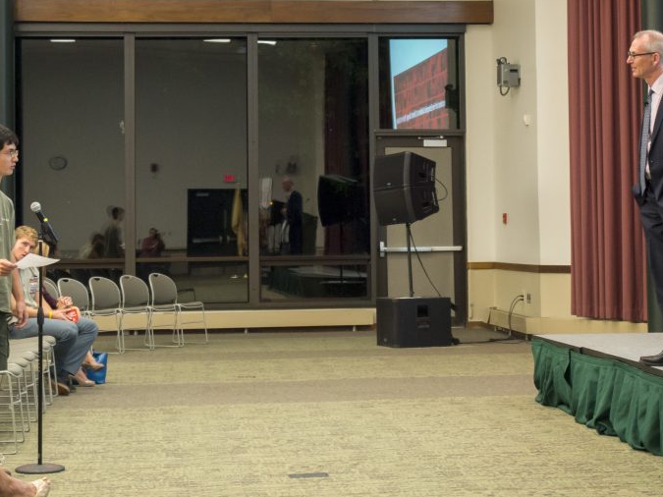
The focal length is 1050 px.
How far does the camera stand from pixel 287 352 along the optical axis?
8.89 meters

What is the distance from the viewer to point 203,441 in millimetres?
4961

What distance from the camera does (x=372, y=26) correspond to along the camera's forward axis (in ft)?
35.0

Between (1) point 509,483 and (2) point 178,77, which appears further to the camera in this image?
(2) point 178,77

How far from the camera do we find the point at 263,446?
15.8 ft

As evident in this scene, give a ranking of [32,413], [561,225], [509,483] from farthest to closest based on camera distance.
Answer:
[561,225] > [32,413] > [509,483]

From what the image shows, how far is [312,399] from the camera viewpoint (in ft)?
20.3

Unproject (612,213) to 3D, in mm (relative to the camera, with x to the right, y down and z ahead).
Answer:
(2239, -280, 8545)

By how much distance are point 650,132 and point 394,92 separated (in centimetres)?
623

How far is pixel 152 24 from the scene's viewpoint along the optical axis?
10.4 metres

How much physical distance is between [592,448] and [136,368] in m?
4.06

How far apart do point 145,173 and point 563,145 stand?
13.7 ft

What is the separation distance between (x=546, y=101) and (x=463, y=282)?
223 cm

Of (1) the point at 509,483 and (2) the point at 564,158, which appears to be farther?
(2) the point at 564,158

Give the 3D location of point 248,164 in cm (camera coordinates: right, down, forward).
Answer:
(-85, -85, 1067)

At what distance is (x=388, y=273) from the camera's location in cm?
1080

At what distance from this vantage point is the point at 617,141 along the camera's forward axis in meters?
8.60

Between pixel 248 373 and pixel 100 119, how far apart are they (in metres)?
4.48

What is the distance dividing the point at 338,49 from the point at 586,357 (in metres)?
6.06

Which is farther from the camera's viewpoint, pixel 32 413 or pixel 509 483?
pixel 32 413

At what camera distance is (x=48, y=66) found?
10706 millimetres

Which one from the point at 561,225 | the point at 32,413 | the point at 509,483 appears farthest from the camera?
the point at 561,225

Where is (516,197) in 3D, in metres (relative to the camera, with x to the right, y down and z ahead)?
(1.76, -0.48, 10.16)
